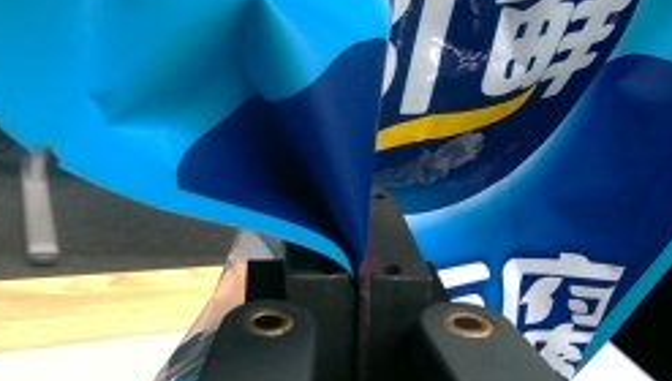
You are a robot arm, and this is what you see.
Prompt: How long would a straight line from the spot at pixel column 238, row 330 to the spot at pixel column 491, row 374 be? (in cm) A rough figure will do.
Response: 3 centimeters.

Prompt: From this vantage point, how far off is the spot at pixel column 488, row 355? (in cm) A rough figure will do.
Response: 7 centimeters.

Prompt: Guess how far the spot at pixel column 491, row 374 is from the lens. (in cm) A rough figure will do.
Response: 7 centimeters.

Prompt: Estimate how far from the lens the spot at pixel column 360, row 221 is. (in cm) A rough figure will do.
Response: 8 centimeters.

